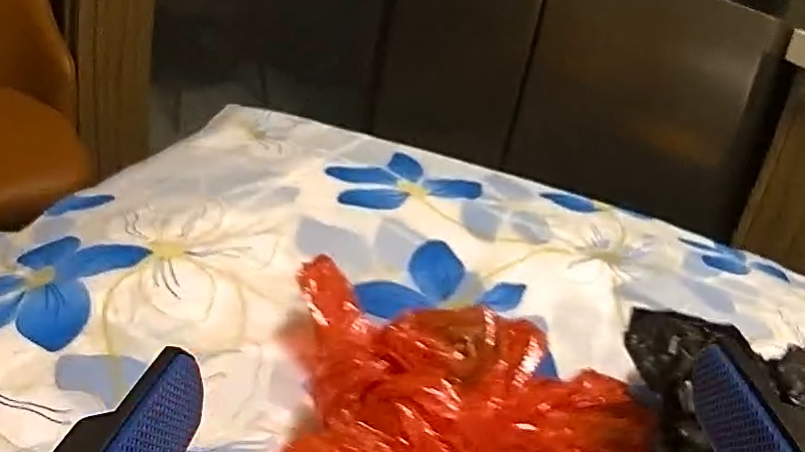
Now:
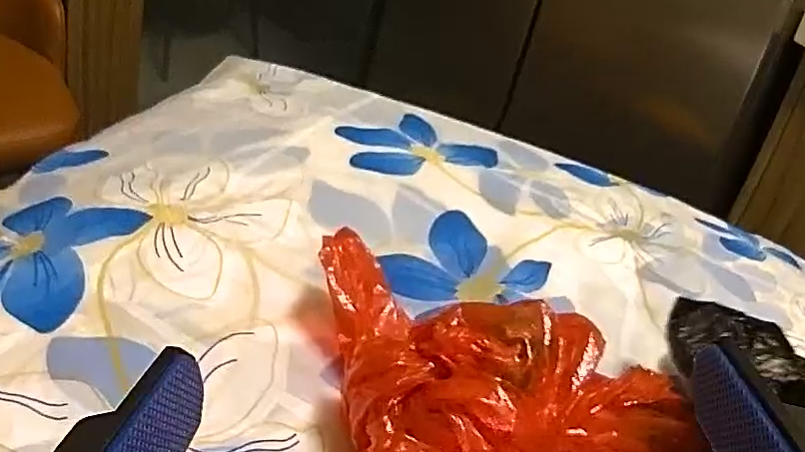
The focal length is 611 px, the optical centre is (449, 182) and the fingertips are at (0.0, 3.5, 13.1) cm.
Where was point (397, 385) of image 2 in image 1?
[354, 382]
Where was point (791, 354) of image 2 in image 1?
[752, 355]
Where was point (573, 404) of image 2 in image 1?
[517, 399]
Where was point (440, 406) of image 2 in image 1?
[389, 396]
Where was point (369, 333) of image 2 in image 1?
[337, 342]
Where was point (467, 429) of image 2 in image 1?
[413, 416]
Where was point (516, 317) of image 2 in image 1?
[462, 320]
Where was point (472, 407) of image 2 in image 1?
[418, 396]
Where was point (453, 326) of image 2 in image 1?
[405, 329]
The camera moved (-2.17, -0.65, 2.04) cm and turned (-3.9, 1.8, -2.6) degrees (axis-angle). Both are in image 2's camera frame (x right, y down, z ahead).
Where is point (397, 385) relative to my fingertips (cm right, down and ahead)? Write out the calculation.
Same point in image 1: (354, 382)
Lens distortion: small
Corrected for the turn = (354, 382) rotated by (3.9, -1.8, 2.6) degrees = (328, 333)
Disparity in x = 328 - 397 = -69 px
Pixels from centre = 328 - 449 = -121 px
Depth = (focal length * move right - pixels from centre * move ahead) / disparity = (611 * (-2.17) - (-121) * 2.04) / (-69) = (-1325.87 - (-246.84)) / (-69) = -1079.03 / (-69) = 15.6 cm
Right of the camera: about -1.4 cm
Down from the camera: about 5.4 cm
Offset = (right, down, depth) - fingertips = (-1.4, 5.4, 15.6) - (0.0, 3.5, 13.1) = (-1.4, 1.9, 2.5) cm
Between the fingers? no
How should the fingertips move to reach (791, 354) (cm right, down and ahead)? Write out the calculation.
Same point in image 1: (752, 355)
Lens distortion: too large to triangulate
Estimated depth: about 19.1 cm
Right of the camera: about 12.5 cm
Down from the camera: about 6.3 cm
Offset = (right, down, depth) - fingertips = (12.5, 6.3, 19.1) - (0.0, 3.5, 13.1) = (12.5, 2.8, 6.0) cm
Between the fingers? no
